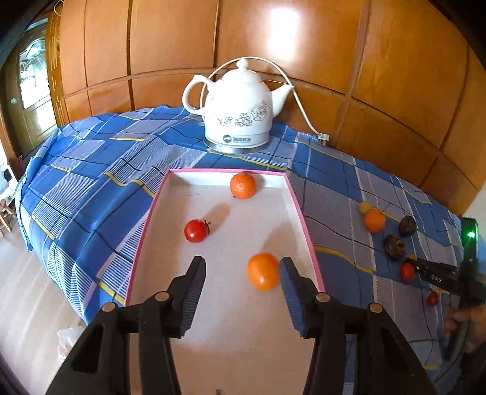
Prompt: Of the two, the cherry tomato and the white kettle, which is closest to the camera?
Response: The cherry tomato

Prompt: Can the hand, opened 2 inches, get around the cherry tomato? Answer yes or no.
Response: Yes

